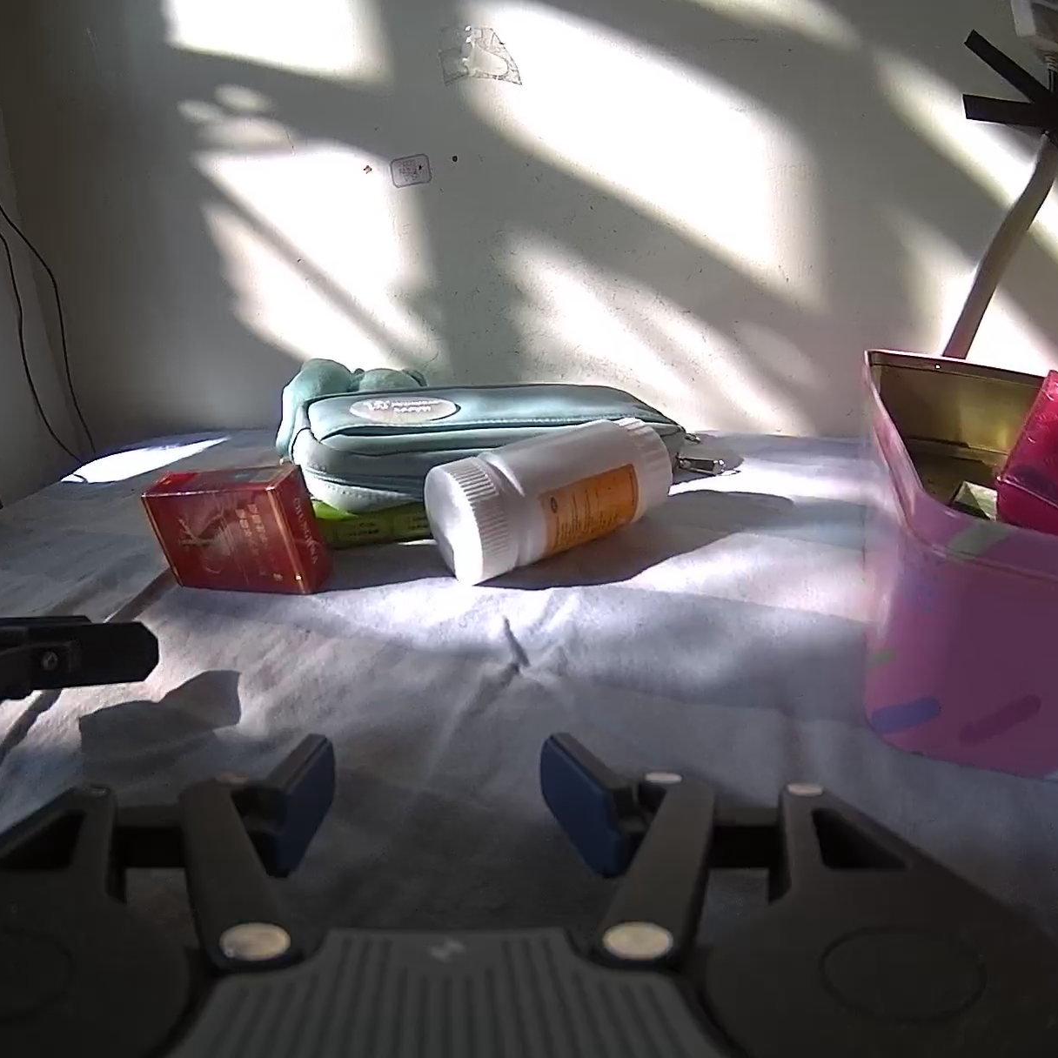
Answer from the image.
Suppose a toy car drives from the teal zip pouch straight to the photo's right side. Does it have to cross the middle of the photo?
yes
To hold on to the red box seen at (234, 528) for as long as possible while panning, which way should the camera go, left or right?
left
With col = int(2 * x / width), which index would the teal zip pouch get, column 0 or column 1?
column 0
